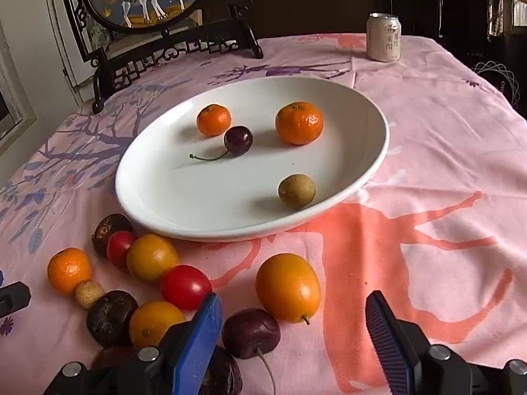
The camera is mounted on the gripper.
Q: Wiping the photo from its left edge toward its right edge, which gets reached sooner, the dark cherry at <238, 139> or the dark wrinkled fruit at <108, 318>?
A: the dark wrinkled fruit
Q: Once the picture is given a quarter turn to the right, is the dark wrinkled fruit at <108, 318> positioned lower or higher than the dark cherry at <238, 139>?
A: higher
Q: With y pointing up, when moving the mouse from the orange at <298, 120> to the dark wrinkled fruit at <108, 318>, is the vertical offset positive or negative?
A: negative
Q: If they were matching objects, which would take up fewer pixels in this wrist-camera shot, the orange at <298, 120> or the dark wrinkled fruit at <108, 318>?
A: the orange
